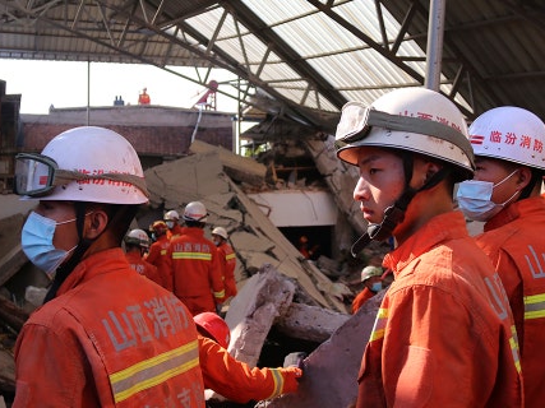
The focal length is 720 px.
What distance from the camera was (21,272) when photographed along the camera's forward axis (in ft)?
39.2

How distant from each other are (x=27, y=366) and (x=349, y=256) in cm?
1626

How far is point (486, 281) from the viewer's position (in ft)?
6.40

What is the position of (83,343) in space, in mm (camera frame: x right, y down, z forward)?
(-497, 367, 1896)

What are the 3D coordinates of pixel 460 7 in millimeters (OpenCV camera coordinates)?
(2946, -3098, 11439)

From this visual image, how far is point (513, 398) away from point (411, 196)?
0.60m

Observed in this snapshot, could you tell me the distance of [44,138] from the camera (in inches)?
964

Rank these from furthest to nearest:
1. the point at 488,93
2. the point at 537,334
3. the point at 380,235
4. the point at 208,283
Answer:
the point at 488,93
the point at 208,283
the point at 537,334
the point at 380,235

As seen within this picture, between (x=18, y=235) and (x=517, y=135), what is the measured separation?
38.7 ft

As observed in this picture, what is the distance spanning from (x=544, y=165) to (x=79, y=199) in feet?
5.98

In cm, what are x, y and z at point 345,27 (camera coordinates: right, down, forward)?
(131, -319, 1308)

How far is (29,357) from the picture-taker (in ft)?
6.10

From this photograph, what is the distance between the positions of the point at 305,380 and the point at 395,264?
6.78 feet

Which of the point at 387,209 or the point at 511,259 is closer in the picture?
the point at 387,209

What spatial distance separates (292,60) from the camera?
16.4 meters

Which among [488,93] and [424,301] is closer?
[424,301]

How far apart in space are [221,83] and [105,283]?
55.5 ft

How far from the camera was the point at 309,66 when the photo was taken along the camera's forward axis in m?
16.4

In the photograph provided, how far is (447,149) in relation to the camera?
6.84ft

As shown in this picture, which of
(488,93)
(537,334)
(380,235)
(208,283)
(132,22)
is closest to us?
(380,235)

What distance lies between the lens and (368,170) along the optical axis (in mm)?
2131

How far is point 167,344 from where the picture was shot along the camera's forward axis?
2.18m

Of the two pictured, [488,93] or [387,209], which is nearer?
[387,209]
